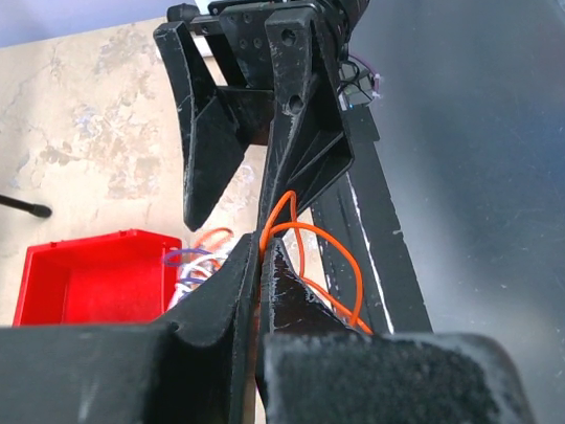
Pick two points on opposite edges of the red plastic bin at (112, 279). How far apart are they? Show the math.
Actual size ≈ 17.8 cm
Edges: (22, 279), (175, 275)
Size in the image = sqrt((175 - 22)^2 + (279 - 275)^2) = 153 px
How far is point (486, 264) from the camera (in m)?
0.510
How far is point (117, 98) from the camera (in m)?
0.707
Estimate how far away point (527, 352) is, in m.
0.033
